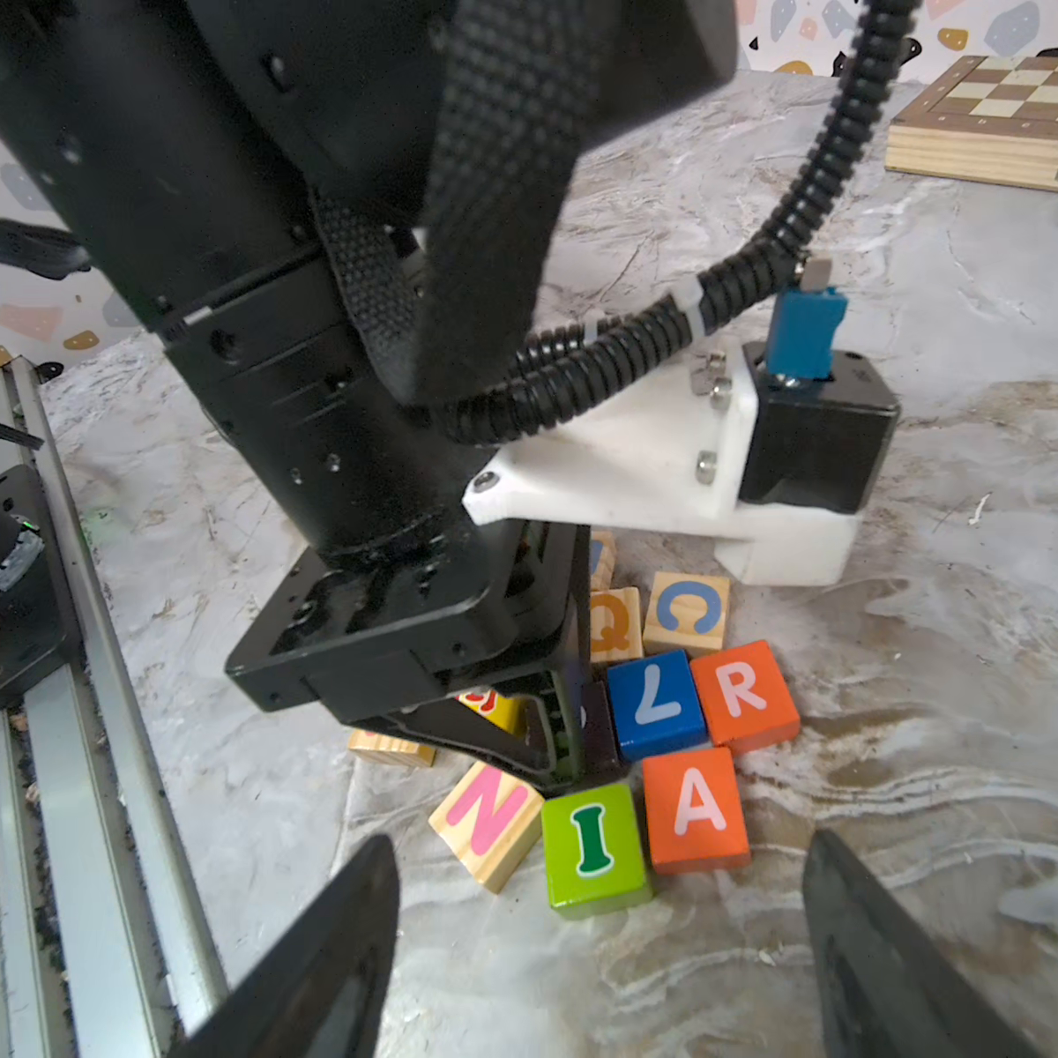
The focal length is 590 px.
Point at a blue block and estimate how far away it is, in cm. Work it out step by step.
Pixel: (652, 689)
Edges: (613, 716), (697, 696)
Span in pixels = sqrt((697 - 613)^2 + (716 - 696)^2) = 86 px
Actual span ≈ 2.9 cm
Depth = focal length * actual span / span in pixels = 590 * 2.9 / 86 = 19.9 cm
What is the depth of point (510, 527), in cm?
12.7
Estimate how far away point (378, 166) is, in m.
0.086
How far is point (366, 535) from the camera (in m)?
0.129
